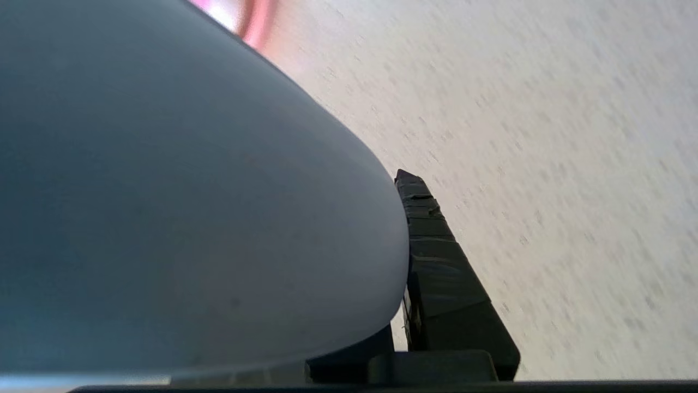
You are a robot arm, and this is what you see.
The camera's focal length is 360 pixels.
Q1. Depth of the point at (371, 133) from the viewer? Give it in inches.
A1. 10.5 inches.

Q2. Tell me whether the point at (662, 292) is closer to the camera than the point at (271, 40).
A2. Yes.

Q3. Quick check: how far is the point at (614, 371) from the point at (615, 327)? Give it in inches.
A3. 0.9 inches.

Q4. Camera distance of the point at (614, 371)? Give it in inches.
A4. 6.6 inches.

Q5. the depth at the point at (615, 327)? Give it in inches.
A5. 6.6 inches.

